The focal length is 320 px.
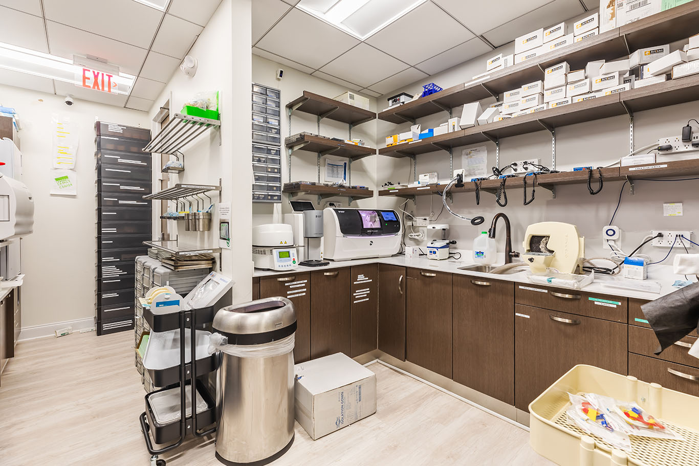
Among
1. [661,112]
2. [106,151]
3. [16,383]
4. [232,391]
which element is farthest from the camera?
[106,151]

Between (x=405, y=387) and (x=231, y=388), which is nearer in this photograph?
(x=231, y=388)

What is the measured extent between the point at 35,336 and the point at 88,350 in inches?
35.8

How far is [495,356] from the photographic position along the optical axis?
2.17 meters

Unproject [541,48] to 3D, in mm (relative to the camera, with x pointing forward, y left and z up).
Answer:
(2324, -1371, 1322)

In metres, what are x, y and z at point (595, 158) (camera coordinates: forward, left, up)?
(2.35, -1.78, 0.54)

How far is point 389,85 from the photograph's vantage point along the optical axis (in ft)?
12.0

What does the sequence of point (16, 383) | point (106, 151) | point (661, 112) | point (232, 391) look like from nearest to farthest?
point (232, 391), point (661, 112), point (16, 383), point (106, 151)

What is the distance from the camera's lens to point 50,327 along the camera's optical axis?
12.0 ft

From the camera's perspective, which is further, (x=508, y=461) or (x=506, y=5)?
(x=506, y=5)

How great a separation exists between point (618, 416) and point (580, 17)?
2.82 metres

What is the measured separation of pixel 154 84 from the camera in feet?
11.4

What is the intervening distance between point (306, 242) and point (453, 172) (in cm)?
158

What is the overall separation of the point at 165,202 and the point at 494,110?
3.60 m

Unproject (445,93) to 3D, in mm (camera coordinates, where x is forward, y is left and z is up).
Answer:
(2828, -840, 1212)

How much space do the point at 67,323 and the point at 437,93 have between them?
472cm

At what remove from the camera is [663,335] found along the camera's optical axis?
70cm

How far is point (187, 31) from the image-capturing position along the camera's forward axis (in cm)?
258

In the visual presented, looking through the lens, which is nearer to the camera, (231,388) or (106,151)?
(231,388)

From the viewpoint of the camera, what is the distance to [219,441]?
1776 mm

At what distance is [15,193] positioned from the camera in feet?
7.07

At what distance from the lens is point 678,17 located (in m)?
1.76

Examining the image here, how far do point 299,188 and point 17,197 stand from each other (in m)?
1.95
